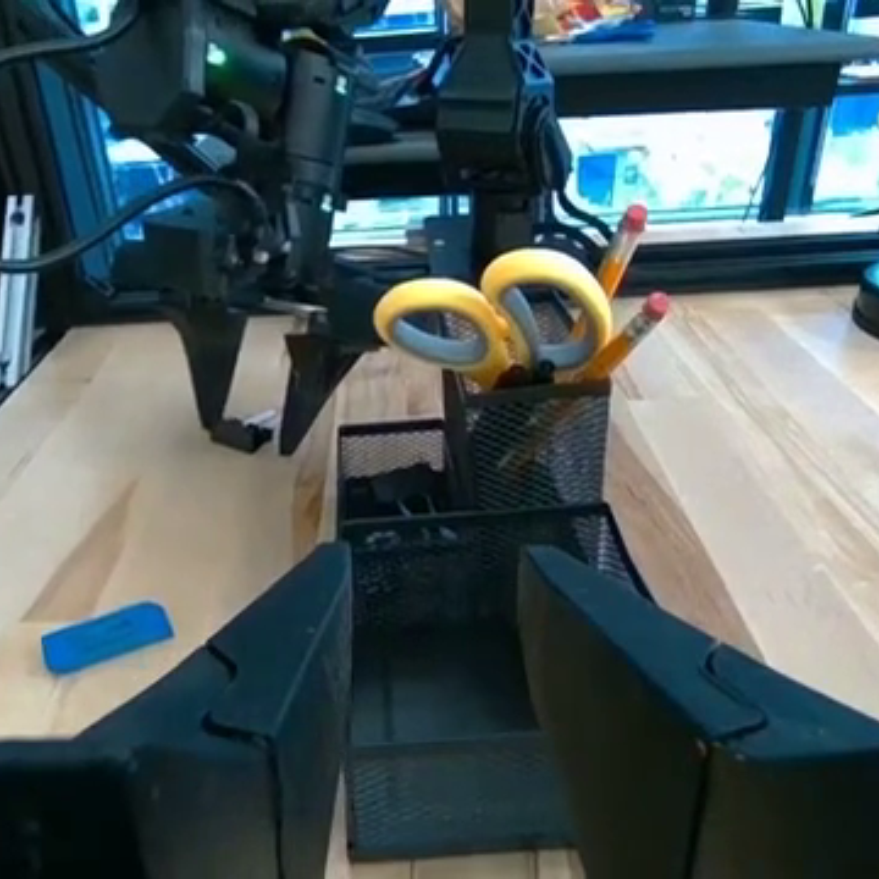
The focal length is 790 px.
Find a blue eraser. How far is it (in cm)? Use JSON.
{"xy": [103, 638], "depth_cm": 32.4}
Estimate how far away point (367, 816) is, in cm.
22.9
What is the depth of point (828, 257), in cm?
62.9
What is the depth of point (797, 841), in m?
0.05
